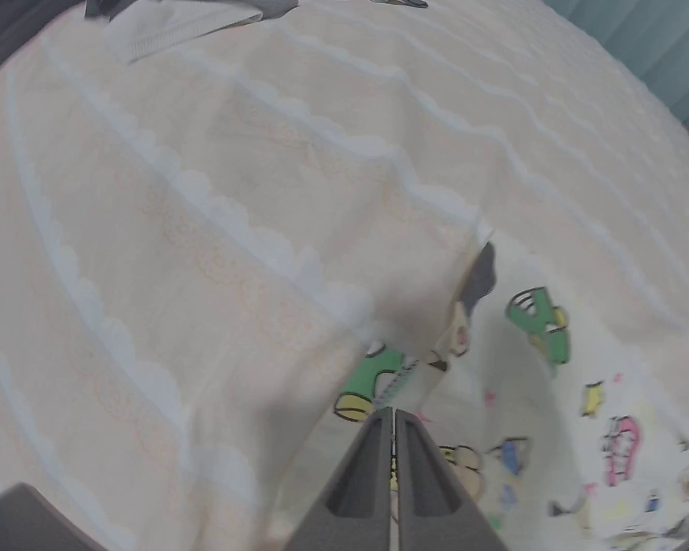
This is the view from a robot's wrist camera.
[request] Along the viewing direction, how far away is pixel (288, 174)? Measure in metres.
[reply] 0.134 metres or so.
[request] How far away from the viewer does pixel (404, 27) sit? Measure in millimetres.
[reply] 208 millimetres, roughly.
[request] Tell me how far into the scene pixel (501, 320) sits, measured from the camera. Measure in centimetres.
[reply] 11.1 centimetres or so.
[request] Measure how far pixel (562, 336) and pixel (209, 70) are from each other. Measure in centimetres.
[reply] Roughly 29.0 centimetres.
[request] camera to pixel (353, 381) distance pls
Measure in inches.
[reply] Around 3.9 inches.
